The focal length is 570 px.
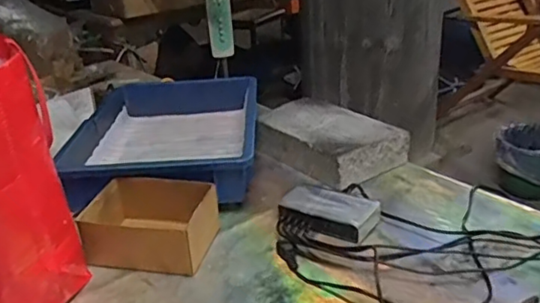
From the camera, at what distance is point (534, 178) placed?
1.659m

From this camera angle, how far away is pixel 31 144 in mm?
577

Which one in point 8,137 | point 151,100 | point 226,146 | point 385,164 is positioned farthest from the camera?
point 151,100

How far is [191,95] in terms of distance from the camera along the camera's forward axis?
1113 millimetres

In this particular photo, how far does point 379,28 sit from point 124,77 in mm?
727

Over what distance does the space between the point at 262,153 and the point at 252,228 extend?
23.8cm

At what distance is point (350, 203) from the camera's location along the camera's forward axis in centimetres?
77.2

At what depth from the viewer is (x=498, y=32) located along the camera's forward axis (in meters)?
1.874

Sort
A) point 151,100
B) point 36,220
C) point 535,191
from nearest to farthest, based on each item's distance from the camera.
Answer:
point 36,220 → point 151,100 → point 535,191

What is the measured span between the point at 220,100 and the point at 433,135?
42.94 inches

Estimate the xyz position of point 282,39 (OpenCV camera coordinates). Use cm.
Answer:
(5.4, -48.5, 247.5)

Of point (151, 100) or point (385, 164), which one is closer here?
point (385, 164)

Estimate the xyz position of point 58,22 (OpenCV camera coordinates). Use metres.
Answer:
(-0.515, -0.316, 1.396)

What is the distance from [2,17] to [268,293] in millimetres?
985

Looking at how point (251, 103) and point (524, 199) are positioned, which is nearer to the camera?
point (251, 103)

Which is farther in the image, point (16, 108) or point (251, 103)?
point (251, 103)

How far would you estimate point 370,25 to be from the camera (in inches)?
64.18

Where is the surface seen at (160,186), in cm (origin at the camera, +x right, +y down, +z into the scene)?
(-14.7, 4.7, 76.7)

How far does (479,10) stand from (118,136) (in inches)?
55.69

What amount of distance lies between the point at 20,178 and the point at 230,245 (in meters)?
0.284

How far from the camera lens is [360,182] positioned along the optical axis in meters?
0.866

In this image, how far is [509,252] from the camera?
69.5 centimetres

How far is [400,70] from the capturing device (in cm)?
174.6
